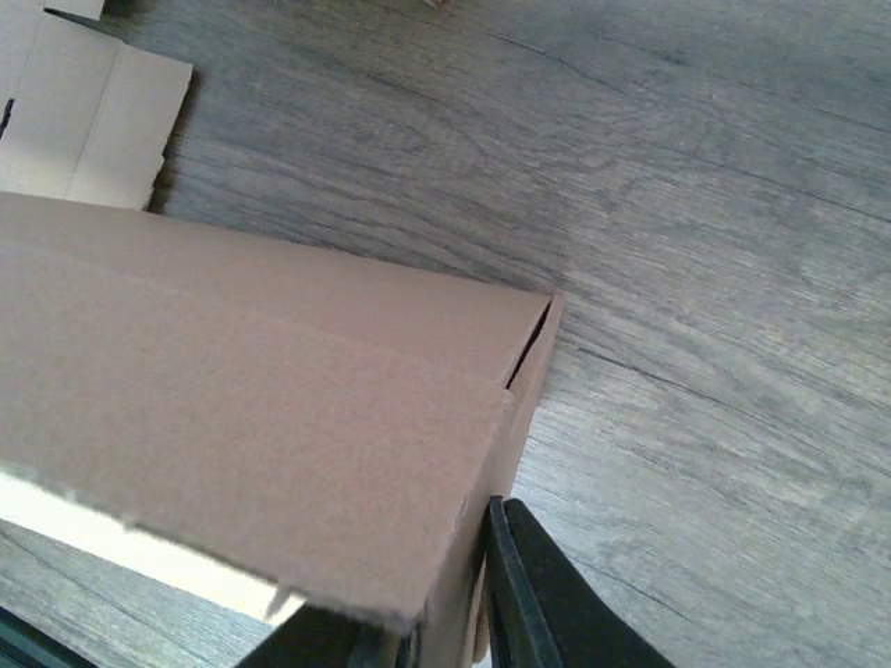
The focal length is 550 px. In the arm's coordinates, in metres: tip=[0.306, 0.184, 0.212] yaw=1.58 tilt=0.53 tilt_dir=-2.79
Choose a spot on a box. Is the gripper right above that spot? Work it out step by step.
Box: pixel (91, 103)
Spot straight below the gripper: (523, 419)
Gap right in the picture ≈ -0.275 m
Gap up in the picture ≈ 0.198 m
Picture right, in the arm's axes = (cos(yaw), sin(yaw)) = (cos(1.58), sin(1.58)) = (-0.009, 1.000)
Picture up, in the arm's axes = (-sin(yaw), cos(yaw)) = (-1.000, -0.009)
Move = gap right × picture right + gap up × picture up = -0.275 × (-0.009, 1.000) + 0.198 × (-1.000, -0.009) = (-0.196, -0.277) m
New position = tip + move = (0.306, 0.184) + (-0.196, -0.277) = (0.110, -0.093) m
Distance to move = √((-0.196)² + (-0.277)²) = 0.339 m
Lined up (within 0.02 m)? 0.339 ≥ 0.02, so no
